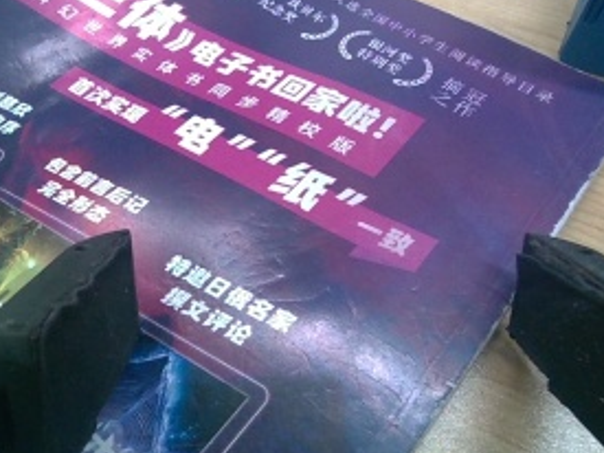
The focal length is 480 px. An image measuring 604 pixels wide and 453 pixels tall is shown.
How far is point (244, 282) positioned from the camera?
0.356 ft

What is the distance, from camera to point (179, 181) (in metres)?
0.122

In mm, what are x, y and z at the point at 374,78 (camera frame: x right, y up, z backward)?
(21, 43, -139)

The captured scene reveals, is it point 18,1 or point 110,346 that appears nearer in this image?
point 110,346

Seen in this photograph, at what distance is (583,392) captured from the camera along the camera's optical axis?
0.074 m

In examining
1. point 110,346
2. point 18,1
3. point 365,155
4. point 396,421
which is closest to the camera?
point 110,346

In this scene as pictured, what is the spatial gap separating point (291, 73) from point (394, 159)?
41 millimetres

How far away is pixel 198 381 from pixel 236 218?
3.9 cm

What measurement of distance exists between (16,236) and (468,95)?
12.4 centimetres

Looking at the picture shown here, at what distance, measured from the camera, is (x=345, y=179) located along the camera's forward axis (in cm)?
12.2

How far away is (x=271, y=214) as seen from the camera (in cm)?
11.7

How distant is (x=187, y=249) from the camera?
11.0cm

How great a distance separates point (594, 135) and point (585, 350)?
0.078 metres

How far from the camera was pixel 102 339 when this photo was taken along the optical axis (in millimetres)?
72

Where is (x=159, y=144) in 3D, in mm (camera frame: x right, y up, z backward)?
(-38, 22, -127)

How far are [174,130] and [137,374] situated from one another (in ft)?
0.218

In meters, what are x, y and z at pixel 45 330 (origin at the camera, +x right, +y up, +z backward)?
(-0.031, -0.012, -0.055)

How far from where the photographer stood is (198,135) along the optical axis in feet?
0.421

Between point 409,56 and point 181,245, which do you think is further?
point 409,56

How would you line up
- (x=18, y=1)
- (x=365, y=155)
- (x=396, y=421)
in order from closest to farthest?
(x=396, y=421) → (x=365, y=155) → (x=18, y=1)

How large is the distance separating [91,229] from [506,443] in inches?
3.86

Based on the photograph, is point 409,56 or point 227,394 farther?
point 409,56

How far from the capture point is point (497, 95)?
135mm
